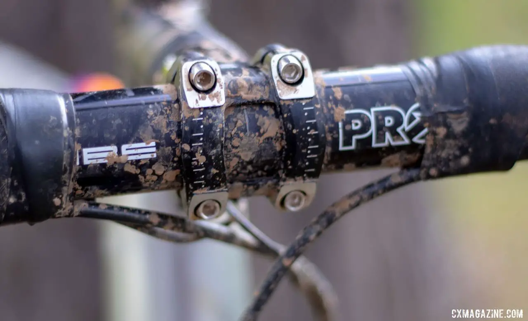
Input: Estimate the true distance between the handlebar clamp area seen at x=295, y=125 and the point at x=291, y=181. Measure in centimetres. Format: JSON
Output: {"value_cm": 1.9}
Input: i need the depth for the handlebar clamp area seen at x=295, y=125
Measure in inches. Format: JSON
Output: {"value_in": 7.9}
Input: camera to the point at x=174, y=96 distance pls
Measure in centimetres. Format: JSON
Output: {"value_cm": 20.2}
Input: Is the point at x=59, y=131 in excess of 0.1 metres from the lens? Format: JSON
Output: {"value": true}
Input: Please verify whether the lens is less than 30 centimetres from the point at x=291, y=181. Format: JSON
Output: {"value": true}
